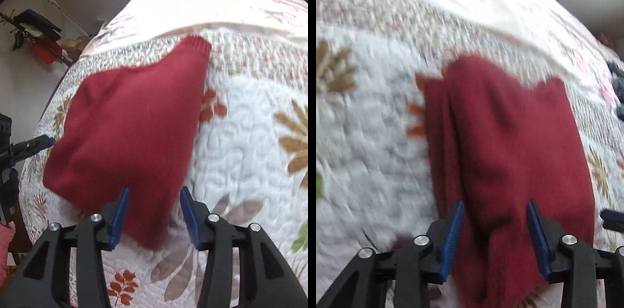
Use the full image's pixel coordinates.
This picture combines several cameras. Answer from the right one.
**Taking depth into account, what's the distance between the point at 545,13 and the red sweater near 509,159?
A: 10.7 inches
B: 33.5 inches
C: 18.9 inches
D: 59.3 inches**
B

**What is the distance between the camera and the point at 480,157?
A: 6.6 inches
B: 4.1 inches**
A

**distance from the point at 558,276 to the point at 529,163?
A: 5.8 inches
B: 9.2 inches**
A

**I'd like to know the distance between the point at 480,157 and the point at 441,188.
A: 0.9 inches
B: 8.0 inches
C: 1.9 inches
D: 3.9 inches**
C

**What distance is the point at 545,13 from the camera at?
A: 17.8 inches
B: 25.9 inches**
B

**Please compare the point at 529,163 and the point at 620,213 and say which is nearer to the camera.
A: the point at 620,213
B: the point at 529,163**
B

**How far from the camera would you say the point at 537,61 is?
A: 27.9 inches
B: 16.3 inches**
B

